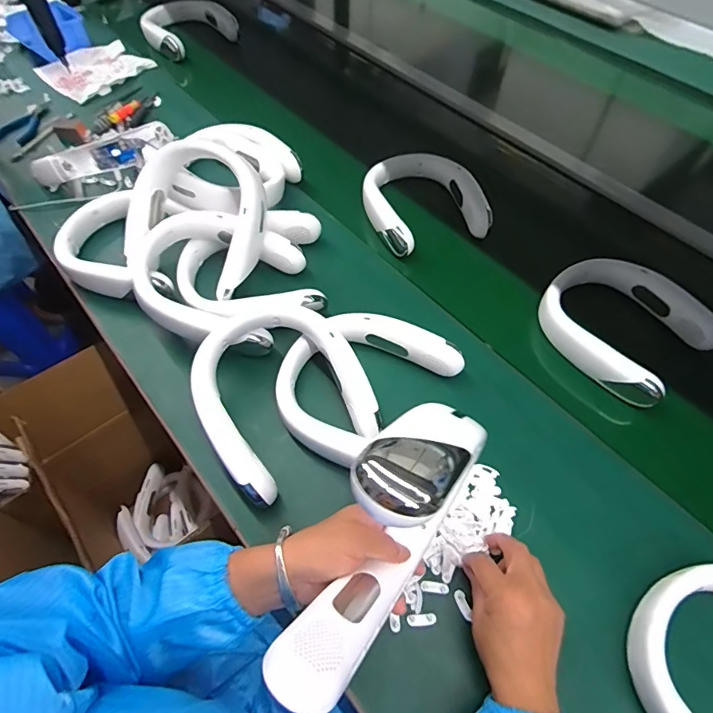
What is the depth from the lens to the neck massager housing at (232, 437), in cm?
54.3
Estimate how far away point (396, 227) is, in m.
0.77
